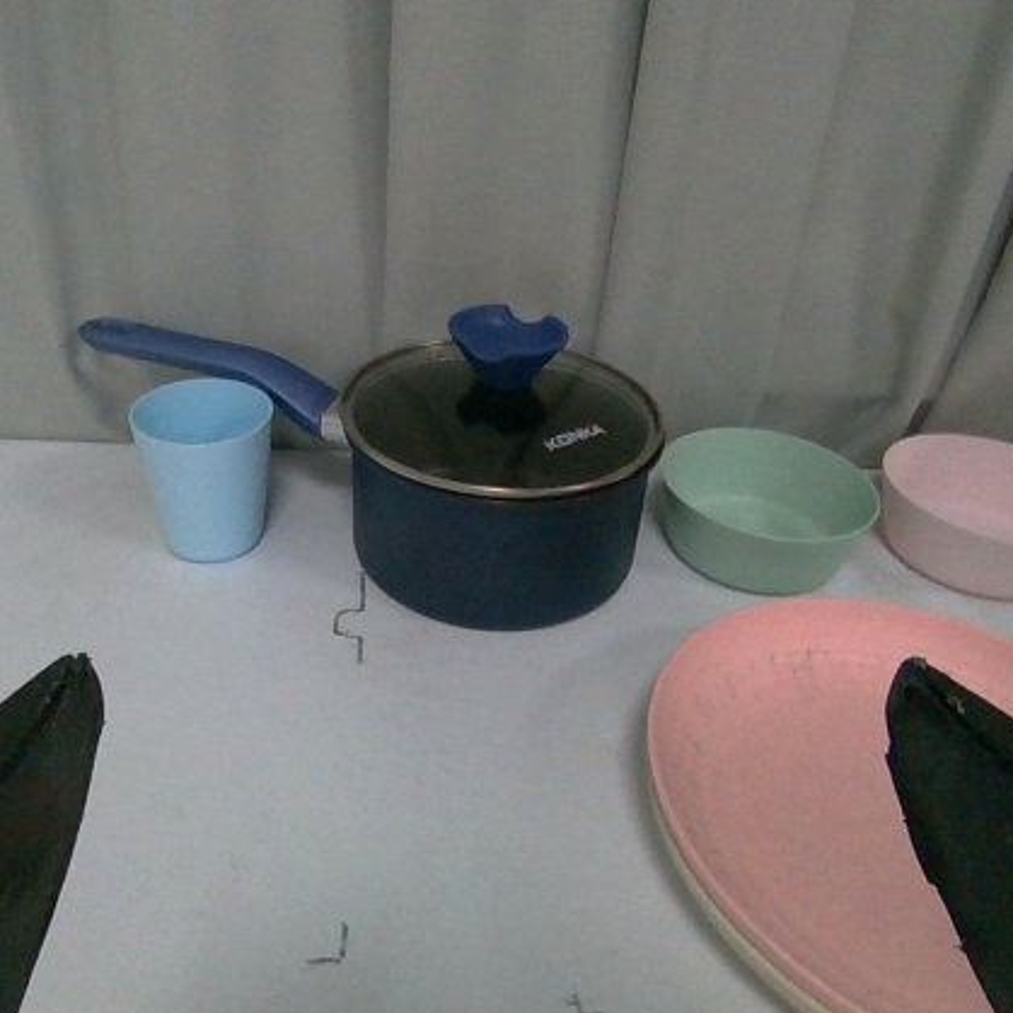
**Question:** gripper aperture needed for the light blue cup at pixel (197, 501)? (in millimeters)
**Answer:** About 64mm across.

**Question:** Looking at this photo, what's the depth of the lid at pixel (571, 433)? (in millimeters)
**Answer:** The depth is 477mm.

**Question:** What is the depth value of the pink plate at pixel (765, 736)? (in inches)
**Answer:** About 16.8in.

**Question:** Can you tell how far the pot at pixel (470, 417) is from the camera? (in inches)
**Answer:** I'd estimate 19.7in.

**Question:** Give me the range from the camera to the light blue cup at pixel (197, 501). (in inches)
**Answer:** 20.3in or so.

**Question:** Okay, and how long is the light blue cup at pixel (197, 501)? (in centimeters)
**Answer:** 10.2cm.

